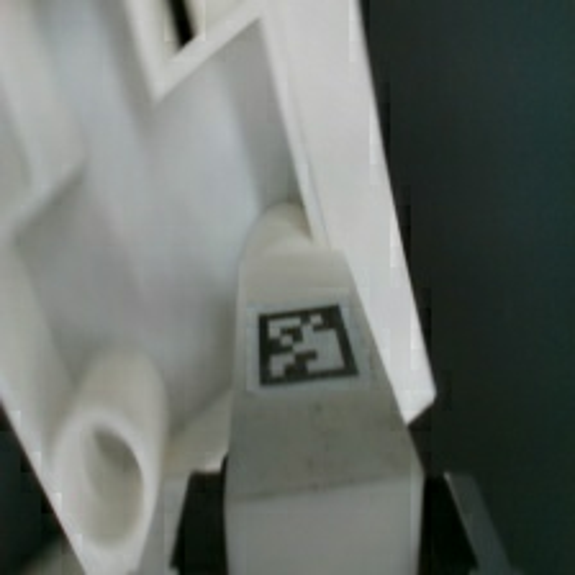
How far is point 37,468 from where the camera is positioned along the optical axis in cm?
13.2

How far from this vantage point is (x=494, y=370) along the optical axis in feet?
0.559

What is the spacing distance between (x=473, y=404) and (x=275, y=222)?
9.8cm

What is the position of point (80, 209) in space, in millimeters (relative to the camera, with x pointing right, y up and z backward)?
(-73, 14, -141)

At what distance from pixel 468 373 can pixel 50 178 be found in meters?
0.157

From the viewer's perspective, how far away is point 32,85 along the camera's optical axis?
0.116m

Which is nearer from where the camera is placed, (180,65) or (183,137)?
(180,65)

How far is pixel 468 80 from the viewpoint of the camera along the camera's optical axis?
146 mm

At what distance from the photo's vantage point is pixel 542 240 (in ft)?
0.527

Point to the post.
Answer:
[322, 437]

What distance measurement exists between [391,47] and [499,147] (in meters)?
0.047

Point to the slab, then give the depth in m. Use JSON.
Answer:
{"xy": [103, 232], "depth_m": 0.144}

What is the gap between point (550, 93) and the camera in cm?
15.0

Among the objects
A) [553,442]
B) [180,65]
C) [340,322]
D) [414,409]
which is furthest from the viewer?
[553,442]

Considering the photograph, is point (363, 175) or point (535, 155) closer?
point (363, 175)

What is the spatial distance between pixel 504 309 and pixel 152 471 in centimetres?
13.9

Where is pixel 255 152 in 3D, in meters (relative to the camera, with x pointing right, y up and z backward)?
(-0.013, 0.026, -0.142)

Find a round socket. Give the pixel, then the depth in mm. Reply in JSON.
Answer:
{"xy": [103, 468], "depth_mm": 153}

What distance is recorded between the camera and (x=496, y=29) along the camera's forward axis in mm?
143

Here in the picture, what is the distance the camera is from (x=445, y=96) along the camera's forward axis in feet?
0.479
